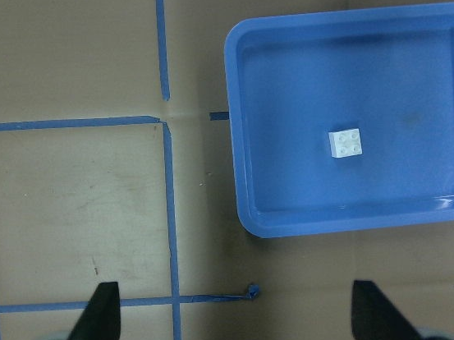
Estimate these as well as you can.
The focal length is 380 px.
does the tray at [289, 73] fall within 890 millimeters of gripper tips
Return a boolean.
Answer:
true
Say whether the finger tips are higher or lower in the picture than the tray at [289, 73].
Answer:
lower
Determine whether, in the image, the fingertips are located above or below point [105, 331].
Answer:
above
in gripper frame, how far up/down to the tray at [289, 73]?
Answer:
116 millimeters up
